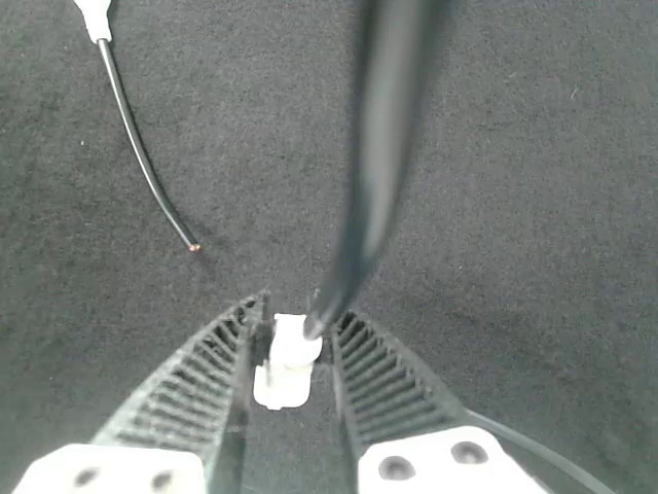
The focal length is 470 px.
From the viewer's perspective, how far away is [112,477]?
0.072 metres

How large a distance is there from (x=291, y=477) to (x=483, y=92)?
7.68 inches

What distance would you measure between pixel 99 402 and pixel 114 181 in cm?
9.7

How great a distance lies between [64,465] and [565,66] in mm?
256

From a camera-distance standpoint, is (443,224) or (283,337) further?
(443,224)

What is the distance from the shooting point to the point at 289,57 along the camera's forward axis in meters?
0.233

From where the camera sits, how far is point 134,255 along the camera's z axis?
21.0cm

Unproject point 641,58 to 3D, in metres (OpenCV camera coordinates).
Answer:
(0.159, -0.091, 0.233)

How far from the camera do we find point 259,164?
220 millimetres

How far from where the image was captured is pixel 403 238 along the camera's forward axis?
0.212 meters

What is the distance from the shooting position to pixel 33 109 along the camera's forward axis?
225mm

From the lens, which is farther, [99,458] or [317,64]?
[317,64]

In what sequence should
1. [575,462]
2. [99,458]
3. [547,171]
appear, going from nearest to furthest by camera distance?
[99,458]
[575,462]
[547,171]

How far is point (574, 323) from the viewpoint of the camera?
0.205 meters

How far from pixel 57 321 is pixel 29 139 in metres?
0.088

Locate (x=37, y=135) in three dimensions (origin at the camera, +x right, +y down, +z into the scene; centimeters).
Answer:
(-13.5, -5.0, 22.2)

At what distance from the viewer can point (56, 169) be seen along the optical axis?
0.717 ft
